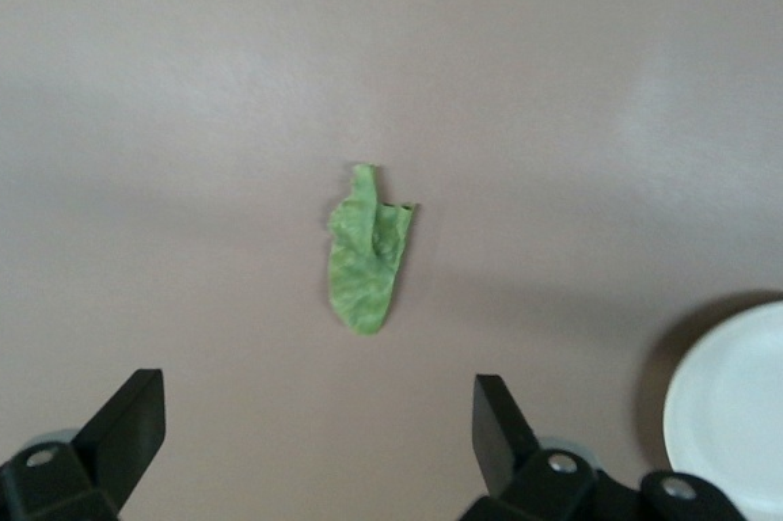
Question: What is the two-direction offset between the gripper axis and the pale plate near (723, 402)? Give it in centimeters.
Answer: Move 30 centimeters to the right and 12 centimeters down.

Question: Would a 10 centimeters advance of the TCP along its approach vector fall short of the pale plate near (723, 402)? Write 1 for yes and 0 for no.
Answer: 1

